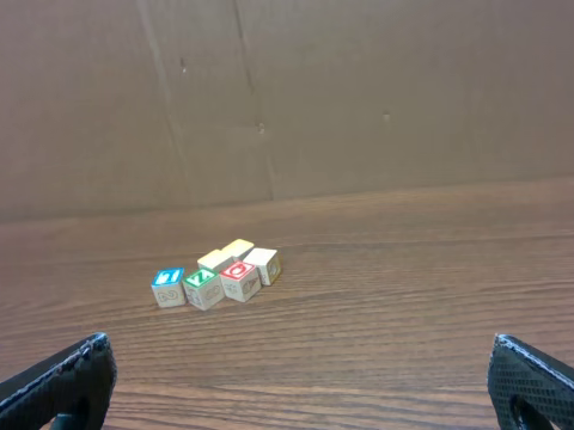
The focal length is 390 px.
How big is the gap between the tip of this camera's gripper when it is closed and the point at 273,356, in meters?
0.263

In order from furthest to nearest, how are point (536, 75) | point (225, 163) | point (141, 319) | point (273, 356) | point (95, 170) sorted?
point (95, 170) > point (225, 163) > point (536, 75) > point (141, 319) > point (273, 356)

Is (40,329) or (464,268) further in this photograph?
(40,329)

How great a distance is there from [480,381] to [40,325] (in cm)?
45.4

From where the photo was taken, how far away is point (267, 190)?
2.140ft

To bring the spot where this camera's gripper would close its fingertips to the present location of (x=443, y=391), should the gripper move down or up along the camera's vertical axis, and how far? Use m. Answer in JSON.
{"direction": "down", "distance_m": 0.096}

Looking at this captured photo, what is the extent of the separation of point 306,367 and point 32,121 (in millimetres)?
649

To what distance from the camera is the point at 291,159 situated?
0.620 meters

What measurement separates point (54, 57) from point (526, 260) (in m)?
0.722

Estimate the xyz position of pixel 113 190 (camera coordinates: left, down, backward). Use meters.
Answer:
(0.316, -0.045, -0.714)

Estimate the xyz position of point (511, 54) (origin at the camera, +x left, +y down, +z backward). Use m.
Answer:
(-0.295, -0.211, -0.495)

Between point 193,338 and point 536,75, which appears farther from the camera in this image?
point 536,75

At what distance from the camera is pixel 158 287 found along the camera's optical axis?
423mm

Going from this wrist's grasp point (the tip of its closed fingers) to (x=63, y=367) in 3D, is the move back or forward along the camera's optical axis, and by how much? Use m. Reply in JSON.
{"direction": "back", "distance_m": 0.018}

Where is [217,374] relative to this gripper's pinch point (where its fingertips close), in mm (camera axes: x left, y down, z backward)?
(63, 103, -240)

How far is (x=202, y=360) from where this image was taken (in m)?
0.353

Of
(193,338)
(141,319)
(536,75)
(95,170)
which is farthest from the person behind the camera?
(95,170)

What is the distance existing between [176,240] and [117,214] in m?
0.208

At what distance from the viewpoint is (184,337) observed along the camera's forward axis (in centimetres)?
38.6

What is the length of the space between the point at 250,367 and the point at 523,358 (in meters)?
0.287

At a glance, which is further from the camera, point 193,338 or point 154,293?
point 154,293

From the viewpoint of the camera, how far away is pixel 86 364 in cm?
8.5

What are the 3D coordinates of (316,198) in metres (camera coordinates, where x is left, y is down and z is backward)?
(-0.048, -0.026, -0.631)

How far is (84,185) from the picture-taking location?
0.722 m

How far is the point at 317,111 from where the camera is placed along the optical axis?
0.578 meters

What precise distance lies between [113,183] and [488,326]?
2.088ft

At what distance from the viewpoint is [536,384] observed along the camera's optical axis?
0.245 feet
